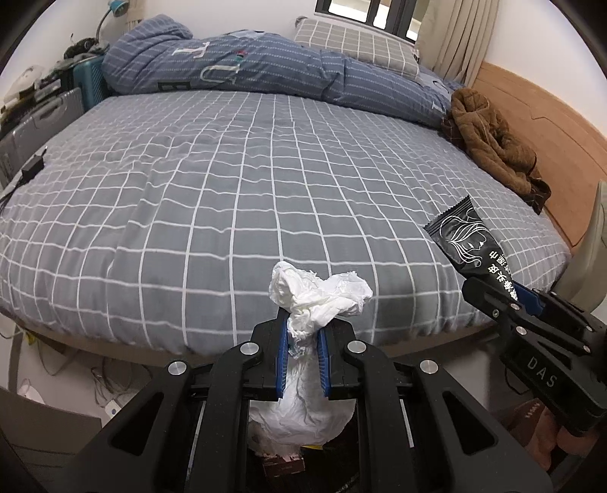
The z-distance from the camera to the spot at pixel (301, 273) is 10.7 centimetres.
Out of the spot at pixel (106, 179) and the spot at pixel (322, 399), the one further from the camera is the spot at pixel (106, 179).
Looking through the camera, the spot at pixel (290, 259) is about 22.9 centimetres away.
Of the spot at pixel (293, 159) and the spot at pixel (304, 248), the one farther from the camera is the spot at pixel (293, 159).
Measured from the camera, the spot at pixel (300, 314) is 9.5 centimetres away.
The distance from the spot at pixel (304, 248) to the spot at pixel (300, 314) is 14.9 centimetres.
